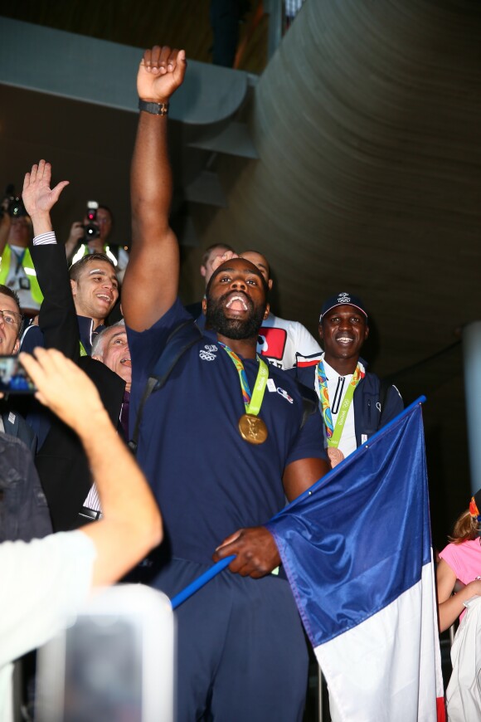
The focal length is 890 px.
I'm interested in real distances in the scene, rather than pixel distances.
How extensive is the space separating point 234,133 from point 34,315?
12.3ft

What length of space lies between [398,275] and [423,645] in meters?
6.14

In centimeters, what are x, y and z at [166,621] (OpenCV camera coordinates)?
(-10, 34, 114)

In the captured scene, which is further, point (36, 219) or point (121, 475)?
point (36, 219)

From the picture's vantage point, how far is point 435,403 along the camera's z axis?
467 inches

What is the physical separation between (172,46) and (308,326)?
375cm

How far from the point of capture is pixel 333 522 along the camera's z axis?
2895 millimetres

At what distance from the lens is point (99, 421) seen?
146 centimetres

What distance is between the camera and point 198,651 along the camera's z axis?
2389 mm

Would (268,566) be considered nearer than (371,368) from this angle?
Yes

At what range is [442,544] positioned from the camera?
13.4 meters

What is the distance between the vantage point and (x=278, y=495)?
2.73 m

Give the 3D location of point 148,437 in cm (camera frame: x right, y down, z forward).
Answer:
(-28, 23, 267)

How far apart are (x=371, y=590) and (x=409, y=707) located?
37 centimetres

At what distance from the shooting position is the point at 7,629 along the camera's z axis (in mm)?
1379

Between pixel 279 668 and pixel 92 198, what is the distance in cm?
739

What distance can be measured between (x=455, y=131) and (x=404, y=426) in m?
4.37

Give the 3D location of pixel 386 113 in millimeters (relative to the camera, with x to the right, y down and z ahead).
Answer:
(1126, -1905, 6816)

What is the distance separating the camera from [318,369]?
4.19m

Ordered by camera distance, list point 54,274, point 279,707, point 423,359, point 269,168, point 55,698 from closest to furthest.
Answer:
point 55,698, point 279,707, point 54,274, point 269,168, point 423,359

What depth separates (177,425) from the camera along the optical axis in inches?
105

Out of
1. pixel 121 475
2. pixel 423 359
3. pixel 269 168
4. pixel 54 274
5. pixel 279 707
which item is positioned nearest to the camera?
pixel 121 475

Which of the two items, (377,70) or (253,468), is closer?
(253,468)
